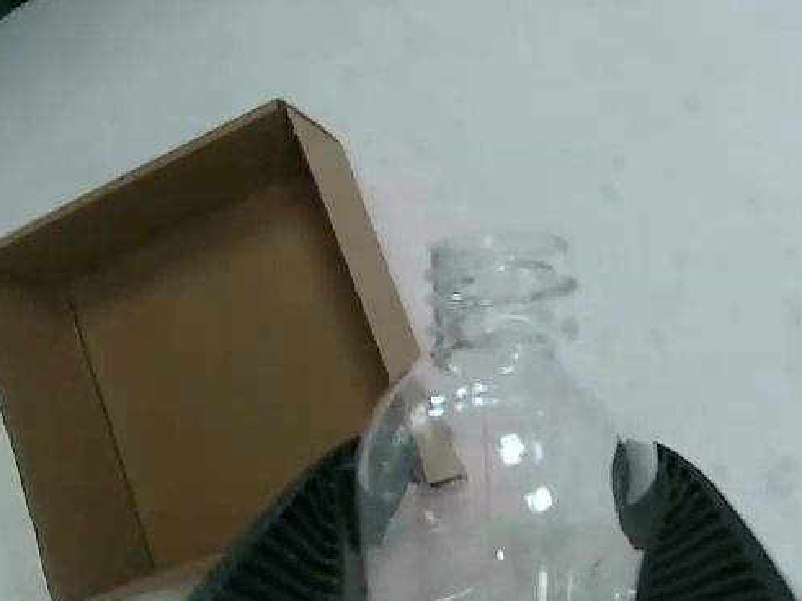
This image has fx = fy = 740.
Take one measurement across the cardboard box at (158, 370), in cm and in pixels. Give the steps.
Actual size ~ 15.7 cm
Opposite edges: (13, 443), (382, 259)
Size in pixels = sqrt((382 - 13)**2 + (443 - 259)**2) = 412 px
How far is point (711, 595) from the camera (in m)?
0.092
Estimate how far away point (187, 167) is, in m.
0.281
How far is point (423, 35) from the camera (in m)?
0.308
